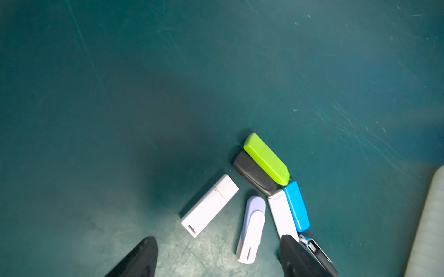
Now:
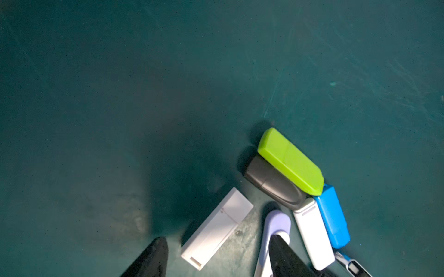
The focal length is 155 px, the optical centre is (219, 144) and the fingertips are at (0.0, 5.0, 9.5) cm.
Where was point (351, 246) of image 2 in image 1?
[311, 233]
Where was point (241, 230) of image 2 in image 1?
[228, 210]
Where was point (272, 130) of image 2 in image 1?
[253, 134]
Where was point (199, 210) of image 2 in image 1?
[198, 189]
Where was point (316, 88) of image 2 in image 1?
[284, 111]
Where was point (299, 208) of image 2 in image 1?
[271, 195]
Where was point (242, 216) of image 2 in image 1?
[230, 195]
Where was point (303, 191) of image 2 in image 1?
[274, 181]
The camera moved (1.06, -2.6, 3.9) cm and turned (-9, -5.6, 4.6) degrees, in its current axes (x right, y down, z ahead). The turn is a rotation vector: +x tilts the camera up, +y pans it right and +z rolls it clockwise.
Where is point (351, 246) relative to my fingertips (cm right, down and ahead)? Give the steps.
Match in image 1: (311, 233)
Lens distortion: small
Corrected for the turn = (311, 233) rotated by (9, 5.6, -4.6) degrees = (331, 200)
Parallax in y = 200 − 246 = -46 px
Pixels from centre = 200 − 144 = 56 px
Depth = (focal length × move down − pixels from centre × move ahead) / parallax = (155 × (-2.6) − 56 × 3.9) / (-46) = (-403 − 218.4) / (-46) = -621.4 / (-46) = 13.5 cm
Right of the camera ≈ 11.5 cm
Down from the camera ≈ 8.4 cm
From the fingertips = (right, down, depth) − fingertips = (11.5, 8.4, 13.5) − (0.0, 5.0, 9.5) = (11.5, 3.4, 4.0) cm
Would the fingertips close on that exact spot? no
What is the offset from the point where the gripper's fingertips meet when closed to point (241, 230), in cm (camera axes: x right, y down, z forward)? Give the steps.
Match in image 1: (228, 210)
Lens distortion: small
Corrected for the turn = (228, 210) rotated by (9, 5.6, -4.6) degrees = (247, 182)
Parallax in y = 182 − 230 = -48 px
Pixels from centre = 182 − 144 = 38 px
Depth = (focal length × move down − pixels from centre × move ahead) / parallax = (155 × (-2.6) − 38 × 3.9) / (-48) = (-403 − 148.2) / (-48) = -551.2 / (-48) = 11.5 cm
Right of the camera ≈ 1.6 cm
Down from the camera ≈ 6.0 cm
From the fingertips = (right, down, depth) − fingertips = (1.6, 6.0, 11.5) − (0.0, 5.0, 9.5) = (1.6, 1.0, 2.0) cm
Would the fingertips close on that exact spot? maybe
